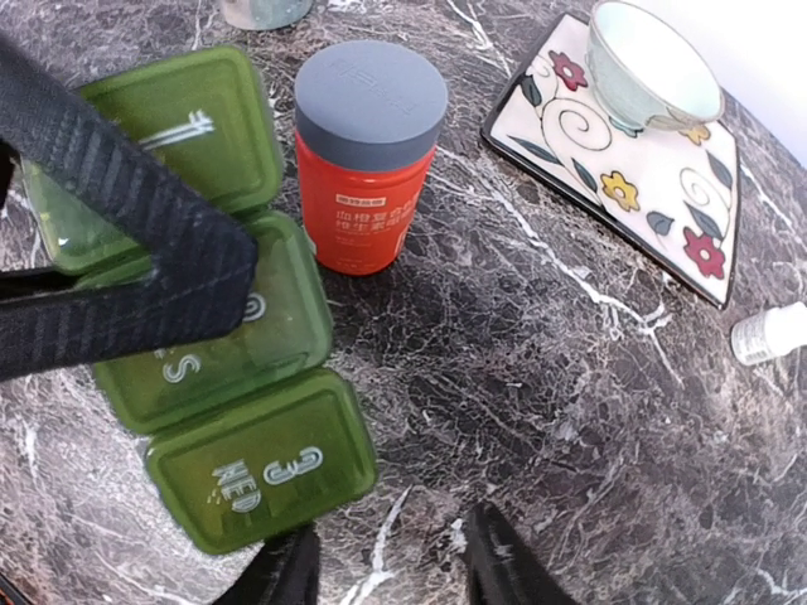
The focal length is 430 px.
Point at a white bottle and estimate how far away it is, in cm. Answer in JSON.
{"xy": [766, 339], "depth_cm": 21.5}
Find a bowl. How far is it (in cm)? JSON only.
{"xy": [646, 69], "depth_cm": 26.7}
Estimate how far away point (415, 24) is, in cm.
29.5
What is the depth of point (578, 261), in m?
0.246
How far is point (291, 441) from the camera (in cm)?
7.3
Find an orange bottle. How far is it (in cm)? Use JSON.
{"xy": [371, 100], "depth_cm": 12.7}
